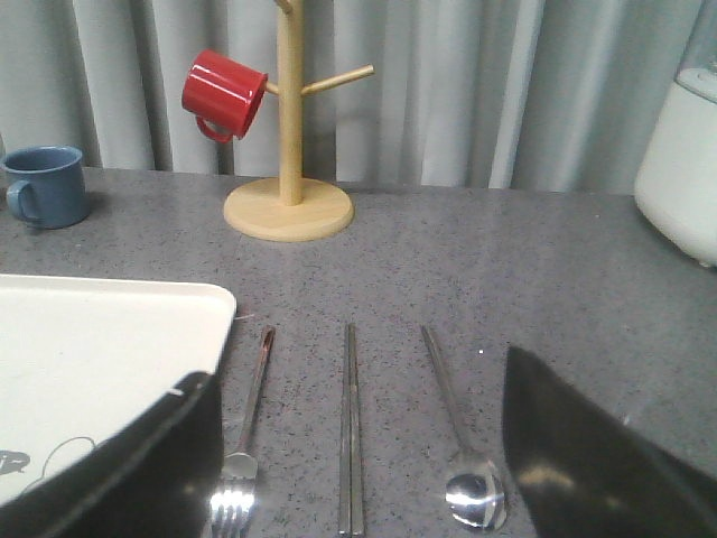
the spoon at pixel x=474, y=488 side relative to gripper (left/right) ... right
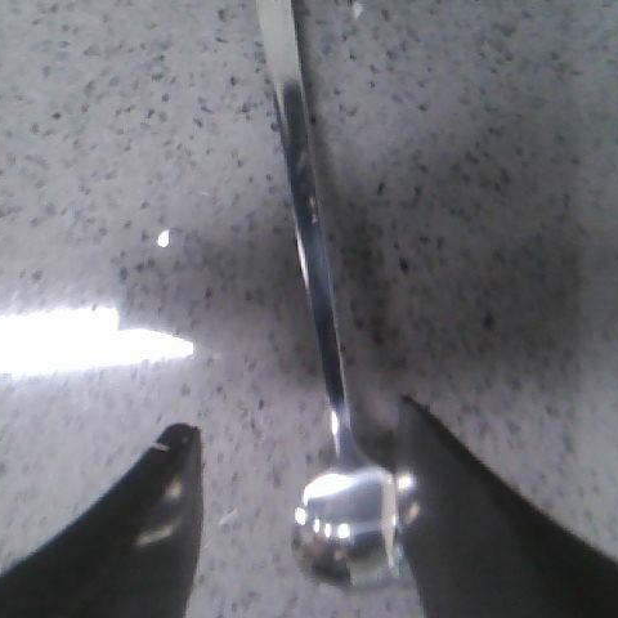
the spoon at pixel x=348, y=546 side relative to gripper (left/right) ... right
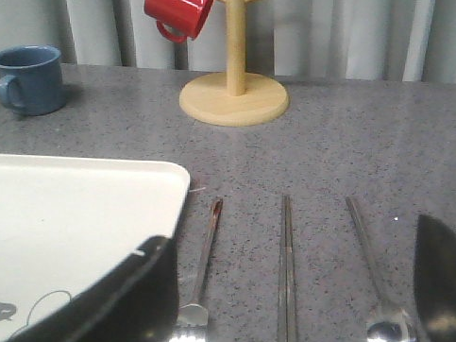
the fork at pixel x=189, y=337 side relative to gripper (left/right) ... left
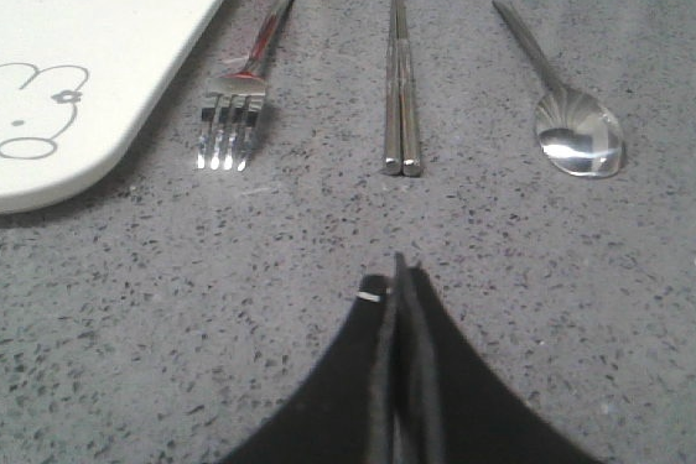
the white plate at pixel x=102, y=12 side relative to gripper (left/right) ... left
